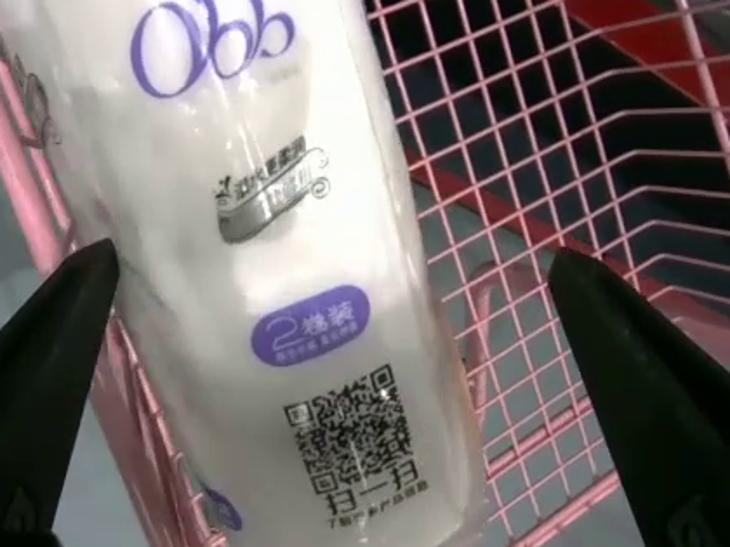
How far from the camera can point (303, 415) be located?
0.127 meters

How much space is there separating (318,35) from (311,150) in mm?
22

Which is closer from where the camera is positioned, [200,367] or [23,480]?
[23,480]

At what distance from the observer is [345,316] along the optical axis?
0.402 feet

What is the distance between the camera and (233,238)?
0.113 m

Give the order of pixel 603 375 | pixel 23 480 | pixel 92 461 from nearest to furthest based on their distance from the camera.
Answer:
pixel 23 480 → pixel 603 375 → pixel 92 461

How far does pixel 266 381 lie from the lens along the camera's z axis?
4.80 inches

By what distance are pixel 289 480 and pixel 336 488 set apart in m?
0.012

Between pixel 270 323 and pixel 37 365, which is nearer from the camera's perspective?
pixel 37 365

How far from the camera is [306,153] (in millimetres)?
114

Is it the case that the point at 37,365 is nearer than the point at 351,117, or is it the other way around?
the point at 37,365

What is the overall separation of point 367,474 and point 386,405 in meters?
0.018

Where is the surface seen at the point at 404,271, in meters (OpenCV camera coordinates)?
(0.008, 0.000, 0.127)

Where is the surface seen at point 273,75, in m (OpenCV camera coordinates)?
(-0.018, -0.038, 0.107)

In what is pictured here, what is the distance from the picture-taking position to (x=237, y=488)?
5.15 inches

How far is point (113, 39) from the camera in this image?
9.7cm

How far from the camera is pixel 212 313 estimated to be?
11.6 cm

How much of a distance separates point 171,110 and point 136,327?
0.049 meters

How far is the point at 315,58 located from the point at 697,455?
90 millimetres

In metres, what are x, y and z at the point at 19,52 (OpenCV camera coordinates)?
(-0.068, -0.044, 0.105)

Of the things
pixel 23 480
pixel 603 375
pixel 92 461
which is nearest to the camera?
pixel 23 480

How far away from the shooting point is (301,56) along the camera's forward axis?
0.109m
